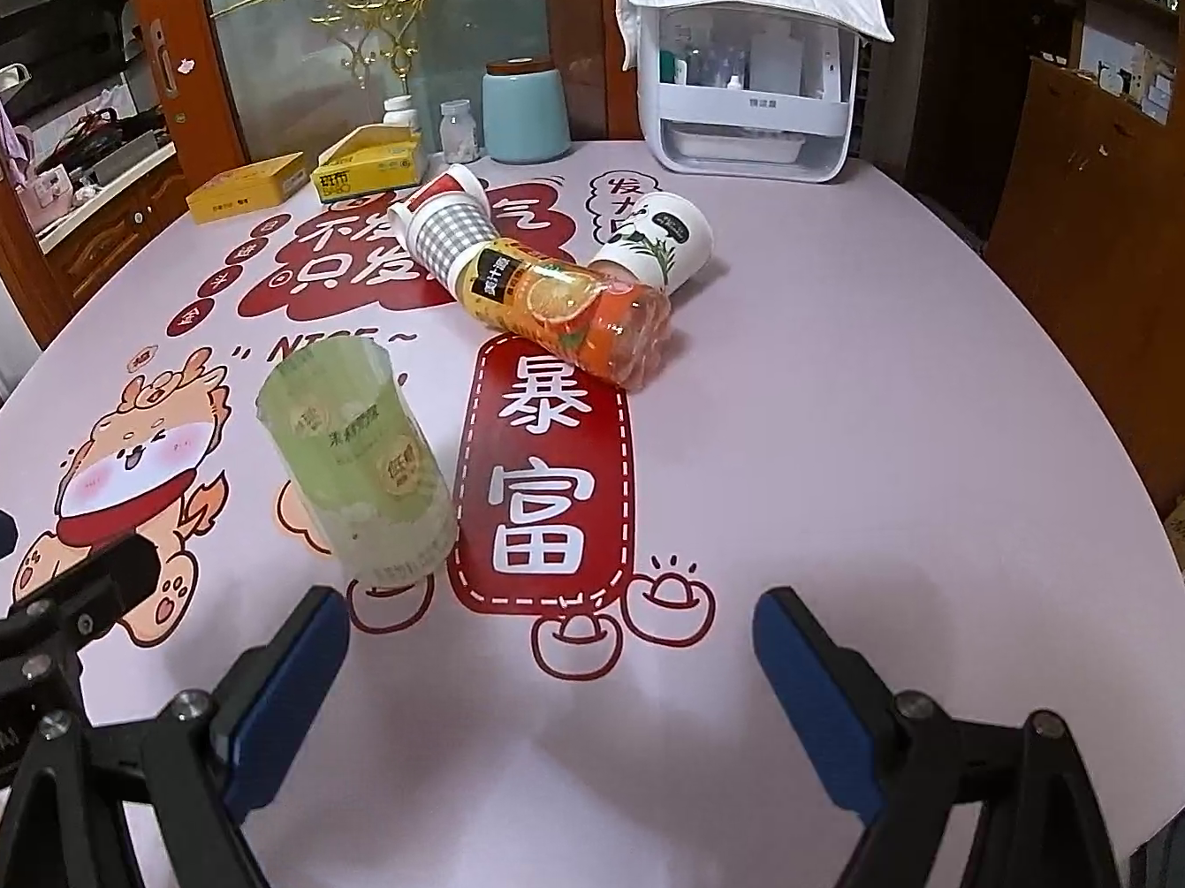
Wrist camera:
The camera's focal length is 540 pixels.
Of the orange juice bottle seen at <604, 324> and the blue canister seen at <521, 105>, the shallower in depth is the orange juice bottle.
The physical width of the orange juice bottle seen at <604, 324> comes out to 5.5 centimeters.
